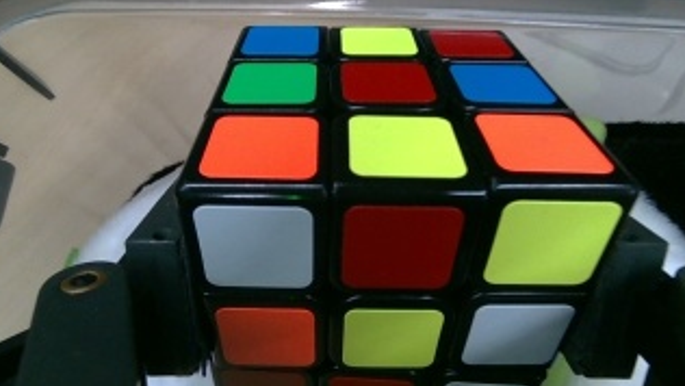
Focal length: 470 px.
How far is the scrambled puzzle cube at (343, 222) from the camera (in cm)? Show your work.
Physical size ≈ 5.6 cm
Endpoints: (183, 215), (614, 235)
Size in pixels = √((614 − 183)² + (235 − 215)²) = 431 px
Distance = focal length × physical size / size in pixels = 470 × 5.6 / 431 = 6.1 cm
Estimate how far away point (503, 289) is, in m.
0.066
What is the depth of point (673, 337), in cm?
6.5
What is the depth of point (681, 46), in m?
0.107
